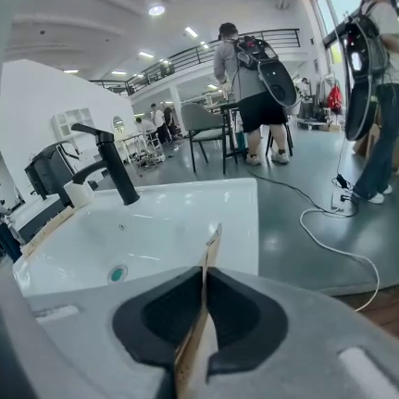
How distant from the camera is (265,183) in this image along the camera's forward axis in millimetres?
1183

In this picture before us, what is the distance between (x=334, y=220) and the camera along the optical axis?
62.8 centimetres

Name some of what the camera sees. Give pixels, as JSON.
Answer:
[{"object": "toothbrush", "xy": [210, 251]}]

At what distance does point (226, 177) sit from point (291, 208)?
30.61 inches

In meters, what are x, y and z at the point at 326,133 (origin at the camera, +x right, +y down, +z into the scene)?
(2.890, -1.507, 2.297)

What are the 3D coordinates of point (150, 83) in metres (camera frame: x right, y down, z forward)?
(-2.315, -5.295, 5.125)

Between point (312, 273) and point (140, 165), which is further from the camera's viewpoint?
point (140, 165)

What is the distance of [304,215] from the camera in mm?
749

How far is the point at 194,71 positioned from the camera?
434.8 centimetres

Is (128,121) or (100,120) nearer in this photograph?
(100,120)

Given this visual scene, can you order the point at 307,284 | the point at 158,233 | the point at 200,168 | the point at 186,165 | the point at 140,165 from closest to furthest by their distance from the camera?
the point at 158,233
the point at 307,284
the point at 200,168
the point at 186,165
the point at 140,165

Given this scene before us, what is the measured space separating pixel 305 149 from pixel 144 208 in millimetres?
2333

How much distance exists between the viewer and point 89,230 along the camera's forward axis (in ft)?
0.987

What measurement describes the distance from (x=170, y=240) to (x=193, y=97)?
24.995 feet

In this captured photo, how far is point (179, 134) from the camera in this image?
19.908 feet

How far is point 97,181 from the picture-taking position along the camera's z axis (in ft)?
9.435

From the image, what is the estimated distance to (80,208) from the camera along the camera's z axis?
40.1cm

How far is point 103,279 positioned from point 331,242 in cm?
91.3
